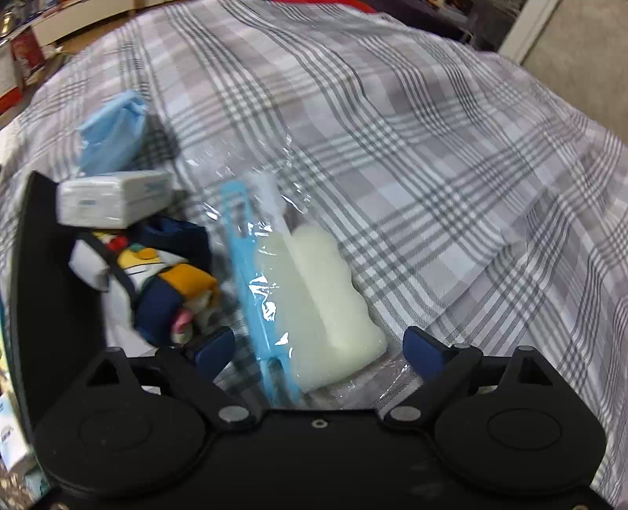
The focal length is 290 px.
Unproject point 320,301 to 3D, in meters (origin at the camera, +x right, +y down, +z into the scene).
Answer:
(0.000, 0.020, 0.142)

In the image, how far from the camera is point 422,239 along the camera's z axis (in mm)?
201

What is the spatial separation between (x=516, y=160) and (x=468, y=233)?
184 mm

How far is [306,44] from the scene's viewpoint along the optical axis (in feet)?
0.859

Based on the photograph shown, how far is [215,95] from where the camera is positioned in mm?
223

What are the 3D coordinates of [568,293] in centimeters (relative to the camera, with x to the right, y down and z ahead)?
(23.5, 3.2, 20.5)

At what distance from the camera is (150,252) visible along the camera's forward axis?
12.8 cm

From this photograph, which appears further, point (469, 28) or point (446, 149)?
point (469, 28)

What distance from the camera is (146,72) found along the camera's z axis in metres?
0.239

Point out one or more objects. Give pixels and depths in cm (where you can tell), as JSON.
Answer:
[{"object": "plaid cloth", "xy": [432, 157], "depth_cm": 25.0}, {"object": "folded colourful cloth", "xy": [157, 283], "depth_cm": 11.9}, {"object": "clear crinkly wrapper", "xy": [275, 188]}, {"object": "small white packet", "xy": [114, 198], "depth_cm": 11.7}, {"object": "crumpled blue mask", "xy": [114, 133], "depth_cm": 15.7}, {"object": "light blue plastic handle", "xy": [251, 283], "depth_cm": 14.5}]

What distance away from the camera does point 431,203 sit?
22.0 centimetres

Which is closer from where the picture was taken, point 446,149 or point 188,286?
point 188,286

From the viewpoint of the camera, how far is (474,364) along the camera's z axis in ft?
0.247

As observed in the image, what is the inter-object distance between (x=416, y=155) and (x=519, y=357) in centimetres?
21.5

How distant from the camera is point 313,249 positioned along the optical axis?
0.157 metres

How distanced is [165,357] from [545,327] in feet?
0.815

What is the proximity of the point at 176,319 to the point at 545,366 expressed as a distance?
5.74 inches

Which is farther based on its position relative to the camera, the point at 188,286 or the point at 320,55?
the point at 320,55
